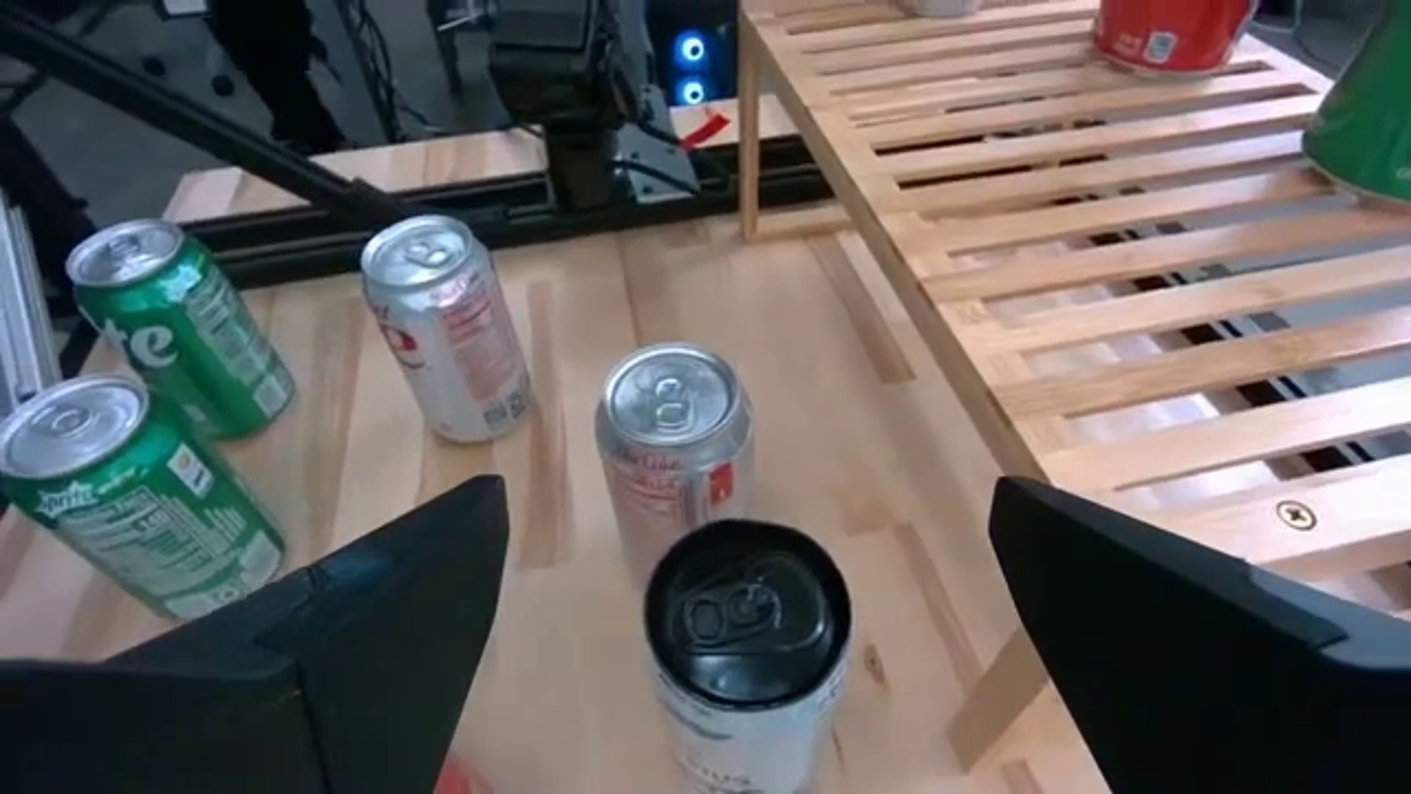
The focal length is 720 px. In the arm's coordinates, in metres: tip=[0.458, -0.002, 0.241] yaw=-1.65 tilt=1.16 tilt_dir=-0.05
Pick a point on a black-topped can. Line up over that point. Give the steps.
Black-topped can: at (744, 642)
Going straight down, the gripper lands at: (772, 742)
Error right in the picture ≈ -0.006 m
Error up in the picture ≈ 0.022 m
Picture right, in the arm's axes = (cos(yaw), sin(yaw)) = (cos(-1.65), sin(-1.65)) = (-0.079, -0.997)
Picture up, in the arm's axes = (-sin(yaw), cos(yaw)) = (0.997, -0.079)
Move = error right * picture right + error up * picture up = -0.006 * (-0.079, -0.997) + 0.022 * (0.997, -0.079) = (0.022, 0.004) m
New position = tip + move = (0.458, -0.002) + (0.022, 0.004) = (0.480, 0.002) m
Distance to move = sqrt(0.022^2 + 0.004^2) = 0.022 m
Lined up already (within 0.02 m)? 0.022 >= 0.02, so no
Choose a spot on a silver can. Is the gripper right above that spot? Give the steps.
Silver can: at (673, 451)
Going straight down, the gripper lands at: (772, 742)
Error right in the picture ≈ -0.030 m
Error up in the picture ≈ 0.115 m
Picture right, in the arm's axes = (cos(yaw), sin(yaw)) = (cos(-1.65), sin(-1.65)) = (-0.079, -0.997)
Picture up, in the arm's axes = (-sin(yaw), cos(yaw)) = (0.997, -0.079)
Move = error right * picture right + error up * picture up = -0.030 * (-0.079, -0.997) + 0.115 * (0.997, -0.079) = (0.117, 0.021) m
New position = tip + move = (0.458, -0.002) + (0.117, 0.021) = (0.575, 0.019) m
Distance to move = sqrt(0.117^2 + 0.021^2) = 0.119 m
Lined up (within 0.02 m)? 0.119 >= 0.02, so no
